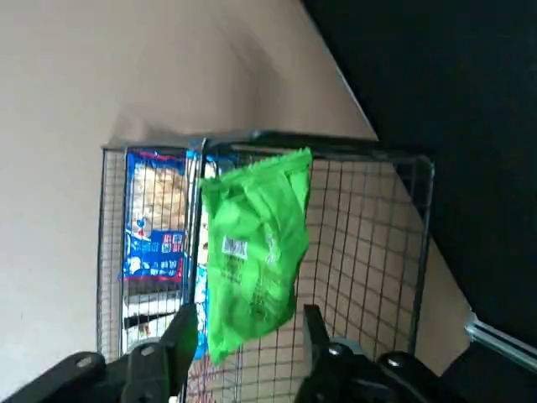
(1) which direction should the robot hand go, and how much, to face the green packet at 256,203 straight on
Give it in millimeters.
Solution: 2 millimeters to the right / 54 millimeters up
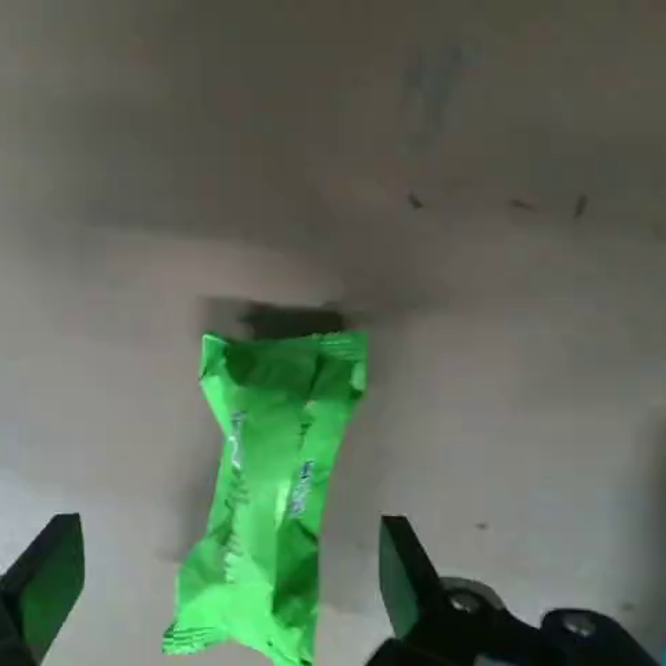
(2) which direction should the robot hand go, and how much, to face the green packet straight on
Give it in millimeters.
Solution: 14 millimeters to the right / 32 millimeters up
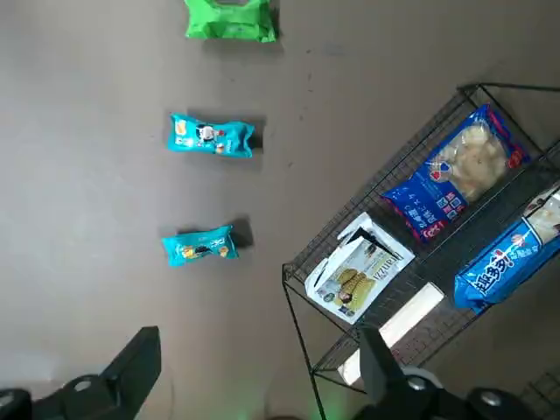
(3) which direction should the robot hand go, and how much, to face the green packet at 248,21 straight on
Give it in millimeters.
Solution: 38 millimeters to the left / 278 millimeters up
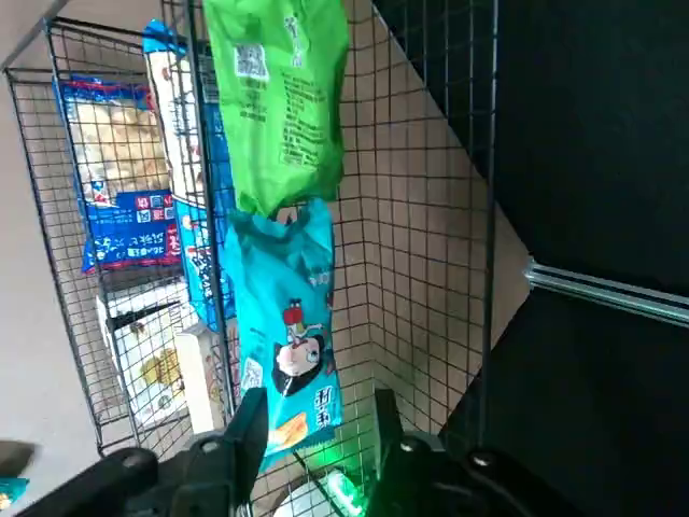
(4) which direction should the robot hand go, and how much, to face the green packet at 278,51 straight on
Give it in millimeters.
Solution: 15 millimeters to the left / 128 millimeters up
